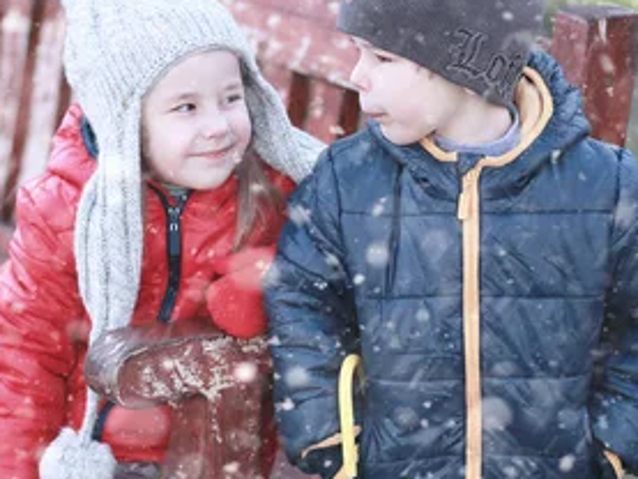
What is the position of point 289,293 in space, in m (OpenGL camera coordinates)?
(-0.05, -0.08, -2.93)

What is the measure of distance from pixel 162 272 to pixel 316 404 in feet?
1.24

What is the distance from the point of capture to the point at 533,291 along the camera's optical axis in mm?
2890

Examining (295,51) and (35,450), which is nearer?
(35,450)

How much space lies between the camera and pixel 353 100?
13.0 feet

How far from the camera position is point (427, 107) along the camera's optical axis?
2.90 meters

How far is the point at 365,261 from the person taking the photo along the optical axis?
9.53ft

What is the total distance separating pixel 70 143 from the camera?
319 cm

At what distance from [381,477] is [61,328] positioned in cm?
58

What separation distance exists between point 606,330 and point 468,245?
357 millimetres

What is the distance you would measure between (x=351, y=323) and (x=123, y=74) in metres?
0.54

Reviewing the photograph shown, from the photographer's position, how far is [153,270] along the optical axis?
3.10 m

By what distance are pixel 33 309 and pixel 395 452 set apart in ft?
2.07

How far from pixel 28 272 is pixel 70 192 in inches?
5.8

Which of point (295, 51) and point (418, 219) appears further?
point (295, 51)

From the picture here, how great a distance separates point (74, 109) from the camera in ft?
10.8

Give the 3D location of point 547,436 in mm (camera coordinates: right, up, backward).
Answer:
(350, -303, -2914)

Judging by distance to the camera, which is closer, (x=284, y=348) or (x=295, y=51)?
(x=284, y=348)

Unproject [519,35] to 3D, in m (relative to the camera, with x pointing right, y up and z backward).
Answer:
(0.30, 0.31, -2.87)

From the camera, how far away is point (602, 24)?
3.30 m

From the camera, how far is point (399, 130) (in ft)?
9.55
